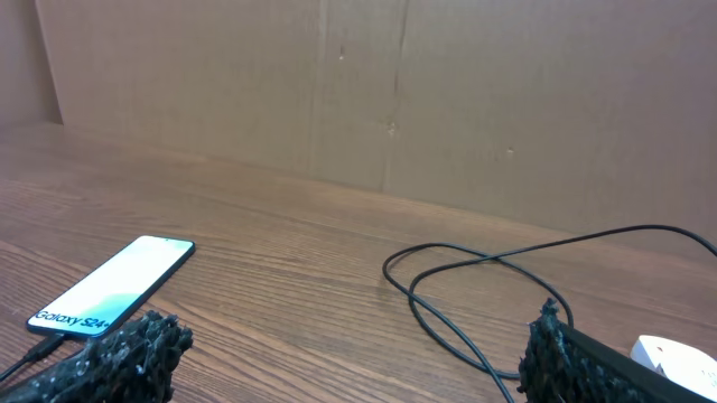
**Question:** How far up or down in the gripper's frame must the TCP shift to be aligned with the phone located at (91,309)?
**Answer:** 0.161 m down

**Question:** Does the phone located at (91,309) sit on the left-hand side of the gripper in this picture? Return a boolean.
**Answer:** True

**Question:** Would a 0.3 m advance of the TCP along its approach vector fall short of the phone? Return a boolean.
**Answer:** False

